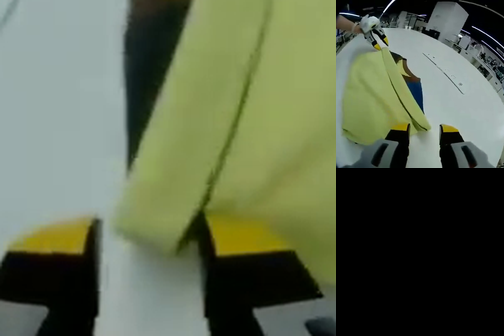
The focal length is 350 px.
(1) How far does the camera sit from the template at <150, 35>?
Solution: 17 cm
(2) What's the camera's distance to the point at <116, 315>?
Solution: 14 cm
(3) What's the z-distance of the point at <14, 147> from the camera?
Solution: 19 cm
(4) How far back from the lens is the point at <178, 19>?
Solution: 16 cm
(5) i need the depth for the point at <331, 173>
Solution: 12 cm
